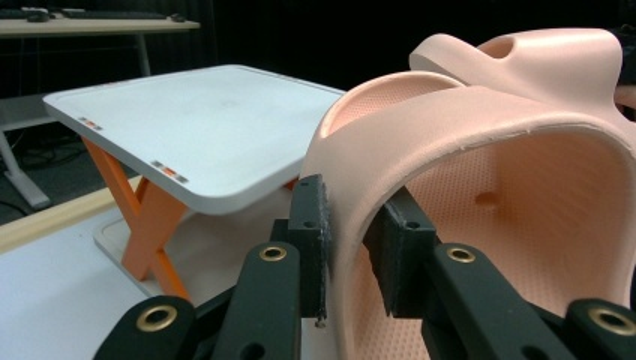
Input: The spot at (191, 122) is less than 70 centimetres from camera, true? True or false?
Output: true
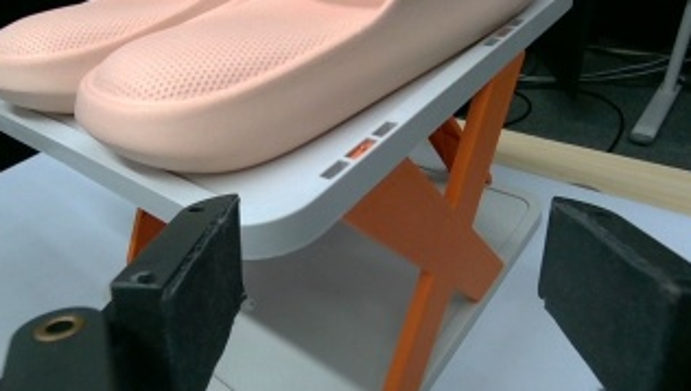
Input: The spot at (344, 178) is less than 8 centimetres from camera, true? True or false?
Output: false
